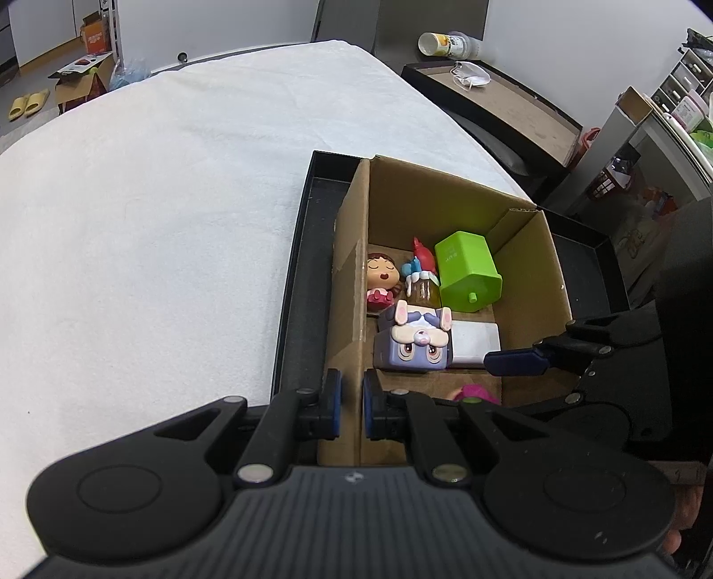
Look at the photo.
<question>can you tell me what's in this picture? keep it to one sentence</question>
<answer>a black gripper is reaching over an open cardboard box holding a few small colourful items, set on a black tray on a white-covered table.</answer>
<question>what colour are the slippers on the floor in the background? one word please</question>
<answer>yellow</answer>
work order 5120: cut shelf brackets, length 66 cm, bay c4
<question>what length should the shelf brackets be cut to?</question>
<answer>they should be cut to 66 cm.</answer>
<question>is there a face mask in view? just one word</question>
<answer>yes</answer>
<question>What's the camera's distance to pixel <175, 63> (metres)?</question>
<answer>around 0.985m</answer>
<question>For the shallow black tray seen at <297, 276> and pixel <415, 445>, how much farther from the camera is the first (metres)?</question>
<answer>around 0.192m</answer>
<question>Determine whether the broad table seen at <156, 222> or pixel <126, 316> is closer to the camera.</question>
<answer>pixel <126, 316></answer>
